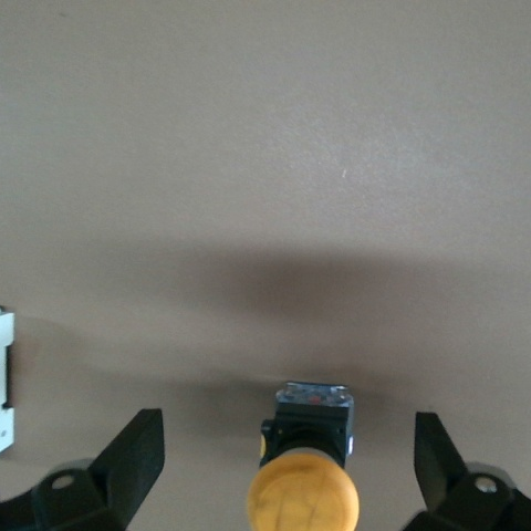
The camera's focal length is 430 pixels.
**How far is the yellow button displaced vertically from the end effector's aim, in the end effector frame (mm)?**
16 mm down

